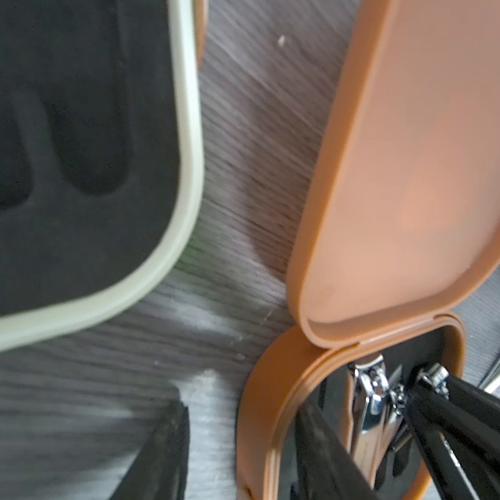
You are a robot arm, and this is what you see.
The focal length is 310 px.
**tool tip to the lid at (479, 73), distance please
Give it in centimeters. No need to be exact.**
11 cm

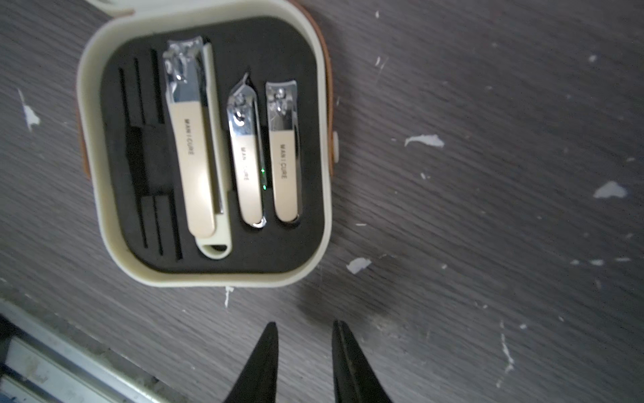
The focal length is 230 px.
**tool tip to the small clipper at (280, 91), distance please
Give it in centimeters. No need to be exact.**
9 cm

